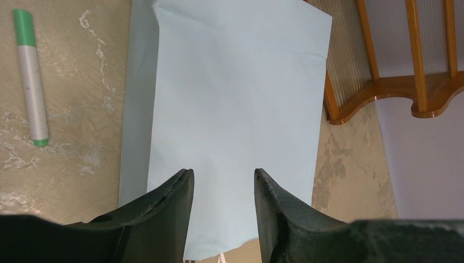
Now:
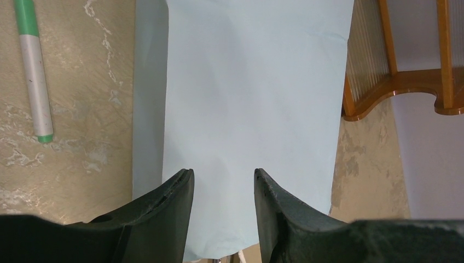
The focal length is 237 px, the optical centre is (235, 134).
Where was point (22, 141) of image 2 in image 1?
[19, 145]
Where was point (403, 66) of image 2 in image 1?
[384, 72]
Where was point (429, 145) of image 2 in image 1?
[412, 147]
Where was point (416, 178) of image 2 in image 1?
[402, 179]
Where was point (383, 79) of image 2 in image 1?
[366, 85]
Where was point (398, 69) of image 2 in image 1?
[380, 75]
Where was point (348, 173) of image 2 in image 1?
[335, 175]
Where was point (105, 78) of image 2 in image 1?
[99, 85]
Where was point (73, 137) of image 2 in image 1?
[67, 141]
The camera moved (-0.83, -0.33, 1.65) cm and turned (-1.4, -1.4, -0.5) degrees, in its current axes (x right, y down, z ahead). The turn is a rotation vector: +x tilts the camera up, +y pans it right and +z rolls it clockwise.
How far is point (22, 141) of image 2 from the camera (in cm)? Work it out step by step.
Same point in image 1: (19, 145)
Lens distortion: small
Without the rotation = (19, 145) rotated by (1.4, 1.4, 0.5) degrees = (29, 137)
Disparity in x = 29 - 22 = 7 px, too small to triangulate
Depth ~ 21.2 cm
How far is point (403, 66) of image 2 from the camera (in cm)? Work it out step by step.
Same point in image 1: (384, 72)
Lens distortion: small
Without the rotation = (384, 72) rotated by (1.4, 1.4, 0.5) degrees = (394, 66)
Disparity in x = 394 - 403 = -9 px, too small to triangulate
Depth ~ 49.5 cm
